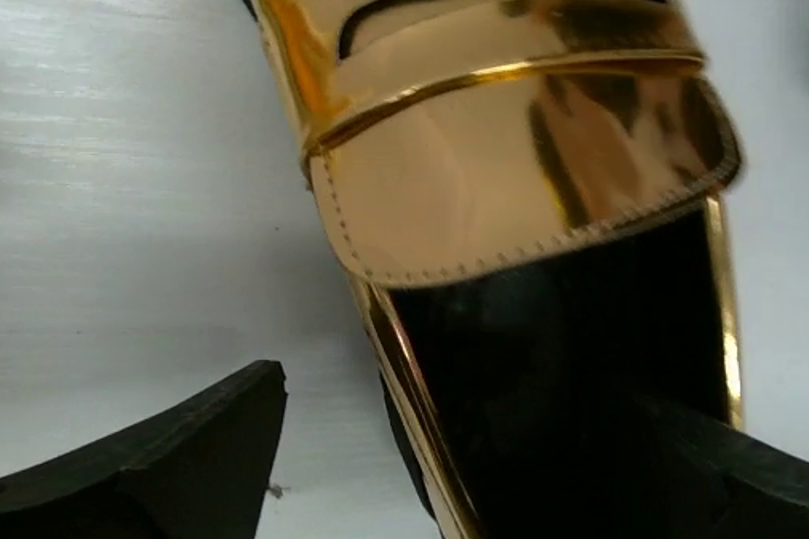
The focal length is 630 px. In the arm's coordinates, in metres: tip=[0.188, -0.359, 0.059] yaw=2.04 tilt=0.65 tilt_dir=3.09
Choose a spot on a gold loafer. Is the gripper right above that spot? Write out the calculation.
Gold loafer: at (512, 128)
Where the gripper would land: (388, 315)
Offset right in the image ~ -0.002 m
Offset up in the image ~ 0.058 m
Image right, in the arm's axes = (cos(yaw), sin(yaw)) = (cos(2.04), sin(2.04)) = (-0.452, 0.892)
Image up, in the arm's axes = (-sin(yaw), cos(yaw)) = (-0.892, -0.452)
Move = offset right * image right + offset up * image up = -0.002 * (-0.452, 0.892) + 0.058 * (-0.892, -0.452) = (-0.051, -0.028) m
New position = tip + move = (0.188, -0.359) + (-0.051, -0.028) = (0.137, -0.387) m
Distance to move = sqrt((-0.051)**2 + (-0.028)**2) = 0.058 m
Lined up (within 0.02 m)? 0.058 >= 0.02, so no
